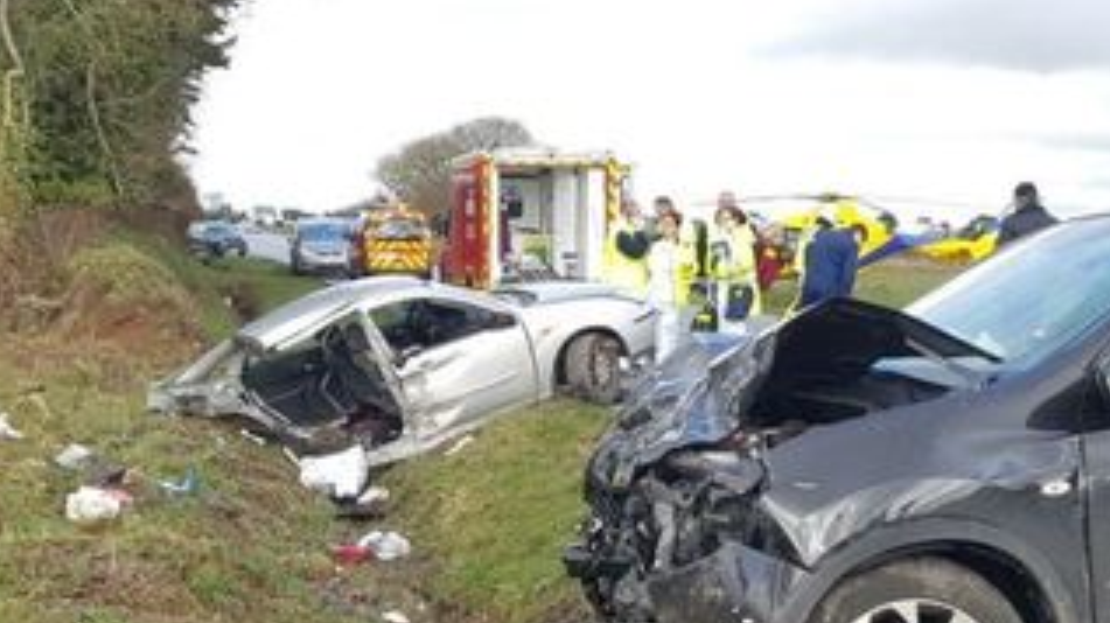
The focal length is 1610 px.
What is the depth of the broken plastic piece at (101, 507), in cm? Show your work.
Endpoints: (64, 501), (128, 506)
True size ≈ 36.7 cm
Size in the image = sqrt((128 - 64)^2 + (506 - 501)^2) = 64 px
Distance = focal length * true size / size in the image = 1610 * 36.7 / 64 = 923.2 cm
